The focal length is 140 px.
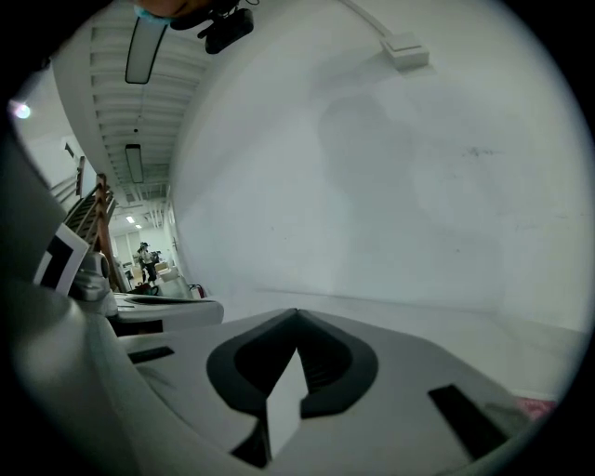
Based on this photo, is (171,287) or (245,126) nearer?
(245,126)

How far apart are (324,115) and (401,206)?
0.29m

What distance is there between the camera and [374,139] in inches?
9.38

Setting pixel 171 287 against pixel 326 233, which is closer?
pixel 326 233

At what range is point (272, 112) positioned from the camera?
371 mm

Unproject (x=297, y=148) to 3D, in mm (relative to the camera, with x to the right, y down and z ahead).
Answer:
(4, -251, 352)

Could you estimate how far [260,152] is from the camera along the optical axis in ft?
1.44

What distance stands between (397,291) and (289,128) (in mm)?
517

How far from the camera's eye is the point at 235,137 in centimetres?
51.1

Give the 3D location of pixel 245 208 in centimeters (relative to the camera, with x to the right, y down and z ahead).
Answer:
(-20.8, -11.9, 54.7)

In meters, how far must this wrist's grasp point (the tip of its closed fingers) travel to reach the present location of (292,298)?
0.32

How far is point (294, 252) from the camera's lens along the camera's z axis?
1.424 feet

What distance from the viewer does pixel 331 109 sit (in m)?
0.27

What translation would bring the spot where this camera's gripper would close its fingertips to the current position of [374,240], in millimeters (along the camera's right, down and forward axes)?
(179, -47, 180)

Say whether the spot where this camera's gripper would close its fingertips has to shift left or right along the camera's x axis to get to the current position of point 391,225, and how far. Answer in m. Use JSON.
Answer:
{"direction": "right", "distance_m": 0.206}

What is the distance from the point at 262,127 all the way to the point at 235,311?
0.61 metres

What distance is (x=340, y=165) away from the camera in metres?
0.30

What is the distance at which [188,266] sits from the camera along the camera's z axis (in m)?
1.52

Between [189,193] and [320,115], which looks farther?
[189,193]

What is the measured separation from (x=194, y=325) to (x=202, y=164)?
1.03 m

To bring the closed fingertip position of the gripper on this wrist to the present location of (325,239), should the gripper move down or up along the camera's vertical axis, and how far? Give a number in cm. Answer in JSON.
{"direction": "up", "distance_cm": 4.9}

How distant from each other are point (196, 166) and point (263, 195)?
80.7 cm

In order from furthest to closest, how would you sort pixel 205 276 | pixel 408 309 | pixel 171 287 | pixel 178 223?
pixel 171 287 → pixel 178 223 → pixel 205 276 → pixel 408 309

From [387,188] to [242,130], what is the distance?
0.59 m

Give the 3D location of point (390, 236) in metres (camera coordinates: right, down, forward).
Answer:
(0.199, -0.002, 0.264)

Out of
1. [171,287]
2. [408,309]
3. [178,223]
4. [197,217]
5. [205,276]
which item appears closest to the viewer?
[408,309]

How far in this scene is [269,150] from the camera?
41.4cm
